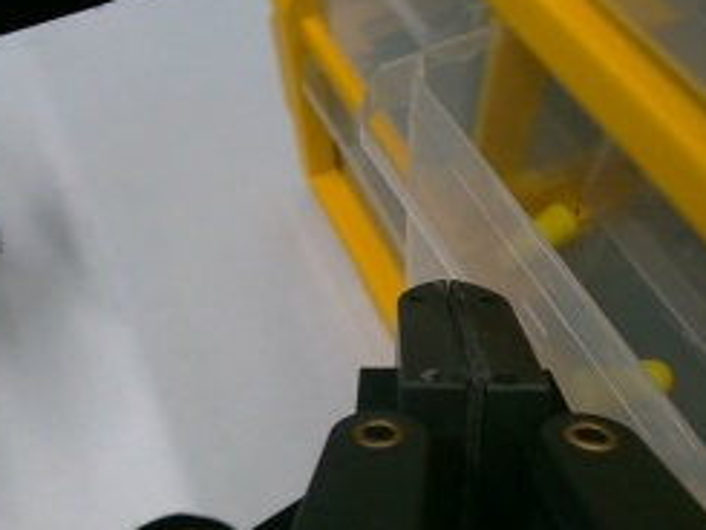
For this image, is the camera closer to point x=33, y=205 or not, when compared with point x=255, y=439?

No.

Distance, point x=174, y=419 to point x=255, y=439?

roughly 0.040 meters

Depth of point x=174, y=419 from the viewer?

About 0.297 meters from the camera.

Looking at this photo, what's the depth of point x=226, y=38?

I'd say 0.433 meters.

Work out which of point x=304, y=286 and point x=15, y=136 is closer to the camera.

That's point x=304, y=286.

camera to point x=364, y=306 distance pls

0.322 meters from the camera.

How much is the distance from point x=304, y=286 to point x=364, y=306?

They're about 0.034 meters apart.

